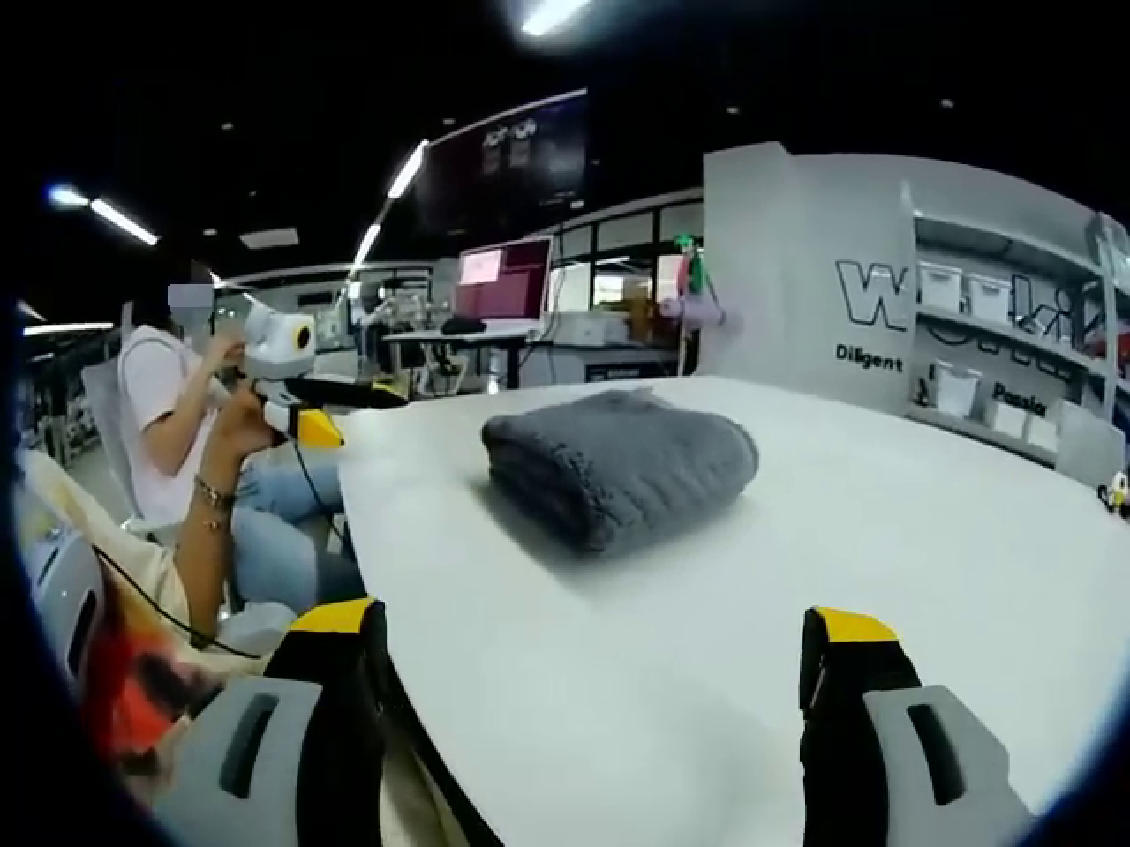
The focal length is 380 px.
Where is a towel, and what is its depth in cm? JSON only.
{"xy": [618, 463], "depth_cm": 22.4}
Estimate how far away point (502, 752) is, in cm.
9.8
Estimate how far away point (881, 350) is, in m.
1.931
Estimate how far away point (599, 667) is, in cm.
14.4
